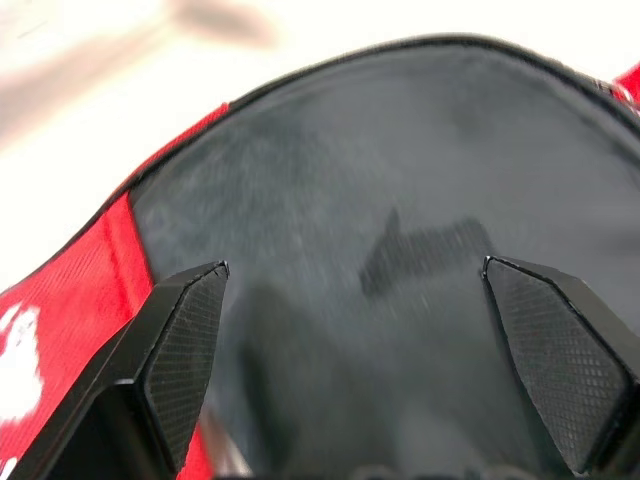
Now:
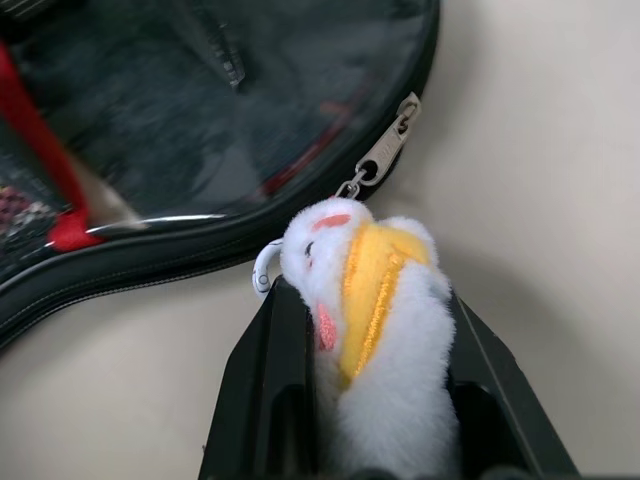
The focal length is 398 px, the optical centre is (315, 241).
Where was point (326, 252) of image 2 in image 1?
out of view
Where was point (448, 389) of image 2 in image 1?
out of view
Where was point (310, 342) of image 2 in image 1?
on the gripper
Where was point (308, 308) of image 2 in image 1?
out of view
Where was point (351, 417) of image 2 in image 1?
out of view
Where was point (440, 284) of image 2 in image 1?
out of view
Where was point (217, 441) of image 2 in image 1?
on the gripper
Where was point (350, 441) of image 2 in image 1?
out of view
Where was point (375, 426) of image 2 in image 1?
out of view
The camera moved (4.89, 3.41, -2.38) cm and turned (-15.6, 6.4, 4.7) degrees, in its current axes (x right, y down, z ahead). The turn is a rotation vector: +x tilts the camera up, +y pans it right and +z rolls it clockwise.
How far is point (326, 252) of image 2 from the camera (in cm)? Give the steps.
In image 1: out of view, so can't triangulate
Depth by eye ~ 7.4 cm
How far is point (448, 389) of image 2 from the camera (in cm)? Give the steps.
In image 1: out of view, so can't triangulate
Depth by eye ~ 6.1 cm
